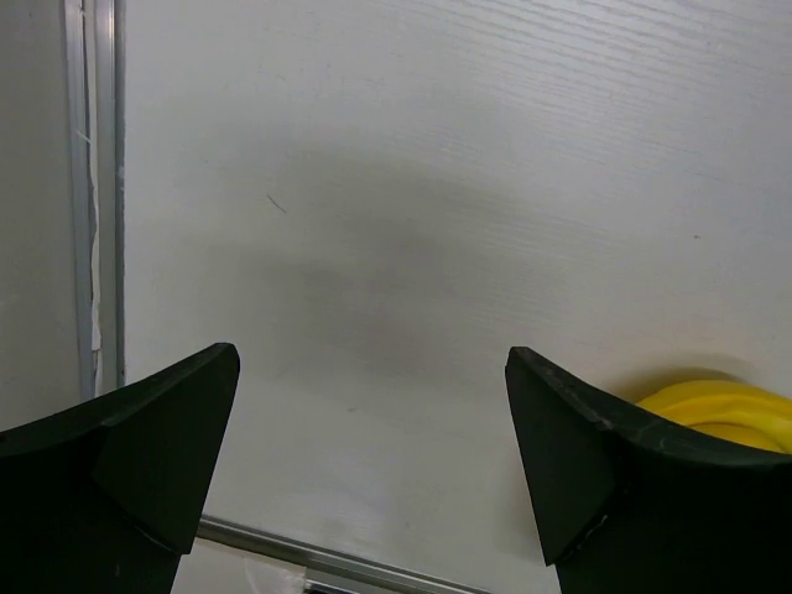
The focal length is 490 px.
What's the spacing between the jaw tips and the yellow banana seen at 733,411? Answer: Around 0.202 m.
